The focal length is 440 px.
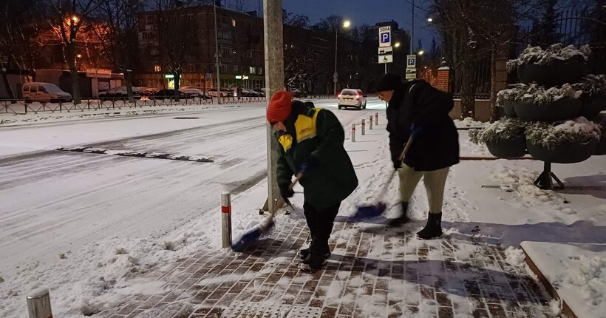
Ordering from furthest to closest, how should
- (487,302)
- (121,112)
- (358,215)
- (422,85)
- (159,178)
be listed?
(121,112) → (159,178) → (358,215) → (422,85) → (487,302)

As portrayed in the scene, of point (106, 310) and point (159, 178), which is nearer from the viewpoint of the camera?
point (106, 310)

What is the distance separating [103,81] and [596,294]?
6302cm

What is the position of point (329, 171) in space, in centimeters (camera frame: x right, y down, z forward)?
(25, 11, 410)

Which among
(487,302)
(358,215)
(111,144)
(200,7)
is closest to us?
(487,302)

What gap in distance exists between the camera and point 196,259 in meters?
4.77

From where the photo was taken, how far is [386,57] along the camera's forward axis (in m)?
14.9

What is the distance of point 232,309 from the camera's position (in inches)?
145

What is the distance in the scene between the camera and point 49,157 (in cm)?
1139

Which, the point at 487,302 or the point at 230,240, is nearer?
the point at 487,302

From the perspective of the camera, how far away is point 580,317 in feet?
10.5

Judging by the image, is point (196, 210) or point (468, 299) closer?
point (468, 299)

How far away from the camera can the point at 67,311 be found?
3.67 m

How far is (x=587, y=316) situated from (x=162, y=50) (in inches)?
2208

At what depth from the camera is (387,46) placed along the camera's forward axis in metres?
15.0

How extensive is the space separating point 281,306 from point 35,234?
3.98m

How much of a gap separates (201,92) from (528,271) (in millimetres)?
54513

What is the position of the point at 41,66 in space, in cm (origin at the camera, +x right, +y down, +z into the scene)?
(-3493, -1240, 5862)

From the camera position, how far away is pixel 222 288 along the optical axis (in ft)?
13.4

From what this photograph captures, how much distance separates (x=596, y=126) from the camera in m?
6.38

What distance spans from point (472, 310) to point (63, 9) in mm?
41749

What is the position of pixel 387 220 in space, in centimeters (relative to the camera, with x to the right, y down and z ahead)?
(114, 83, 590)

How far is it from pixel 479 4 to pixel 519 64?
31.8 ft
